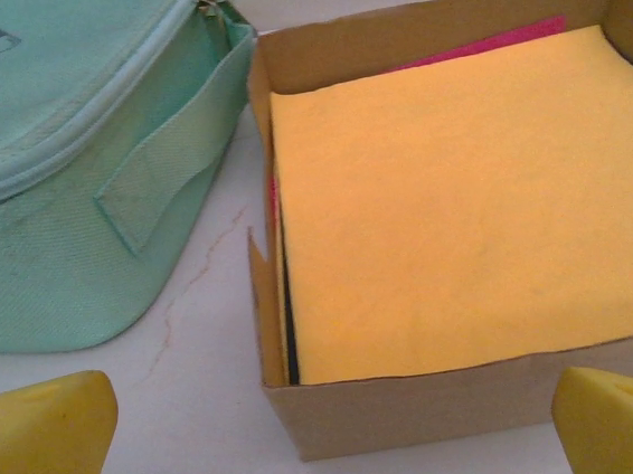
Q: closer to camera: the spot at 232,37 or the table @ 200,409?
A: The table @ 200,409.
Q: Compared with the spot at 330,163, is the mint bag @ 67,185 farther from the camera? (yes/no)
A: No.
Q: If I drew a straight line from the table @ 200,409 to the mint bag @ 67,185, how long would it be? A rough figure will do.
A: 9 cm.
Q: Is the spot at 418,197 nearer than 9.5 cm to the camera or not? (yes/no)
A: No.
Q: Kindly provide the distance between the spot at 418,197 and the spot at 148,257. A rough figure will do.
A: 12 cm.
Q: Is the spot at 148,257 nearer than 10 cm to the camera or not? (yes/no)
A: No.
